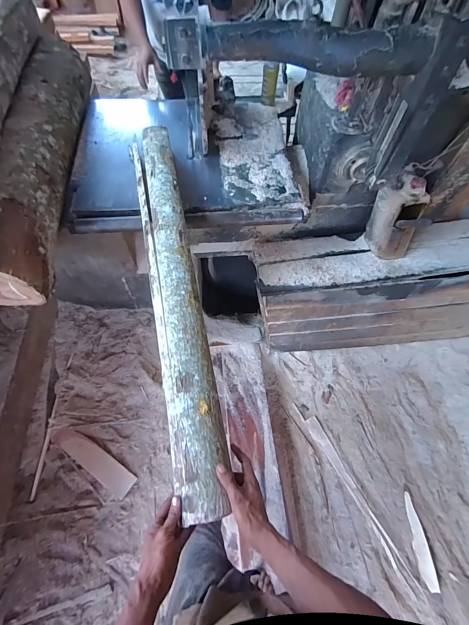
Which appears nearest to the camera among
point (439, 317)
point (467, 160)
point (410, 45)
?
point (410, 45)

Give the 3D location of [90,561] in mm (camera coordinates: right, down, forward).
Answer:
(-552, 956, 1118)

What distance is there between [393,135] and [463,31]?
0.736 feet

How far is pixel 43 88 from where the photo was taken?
3.303 ft

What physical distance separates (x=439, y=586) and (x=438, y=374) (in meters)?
0.928

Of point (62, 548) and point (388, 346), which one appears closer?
point (62, 548)

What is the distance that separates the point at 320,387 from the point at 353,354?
28.3 centimetres

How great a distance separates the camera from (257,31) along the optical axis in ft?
2.008

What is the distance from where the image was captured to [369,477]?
55.69 inches

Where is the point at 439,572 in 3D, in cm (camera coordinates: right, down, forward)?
(84.2, 107.0, 119.9)

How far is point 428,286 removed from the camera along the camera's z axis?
1.116m

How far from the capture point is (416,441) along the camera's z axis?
4.870 feet

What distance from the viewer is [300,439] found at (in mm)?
1492

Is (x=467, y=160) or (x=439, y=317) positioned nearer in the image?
(x=467, y=160)

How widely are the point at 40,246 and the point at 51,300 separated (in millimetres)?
661

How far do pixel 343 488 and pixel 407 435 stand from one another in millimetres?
443

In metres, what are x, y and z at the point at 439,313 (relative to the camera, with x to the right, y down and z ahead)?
(0.938, 0.006, 1.332)

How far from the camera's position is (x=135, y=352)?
1481 millimetres

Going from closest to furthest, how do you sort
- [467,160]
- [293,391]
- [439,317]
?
[467,160] → [439,317] → [293,391]

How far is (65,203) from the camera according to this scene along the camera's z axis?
992 mm

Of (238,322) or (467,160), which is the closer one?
(467,160)

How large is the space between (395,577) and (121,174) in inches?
75.04

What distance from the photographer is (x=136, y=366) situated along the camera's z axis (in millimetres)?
1465
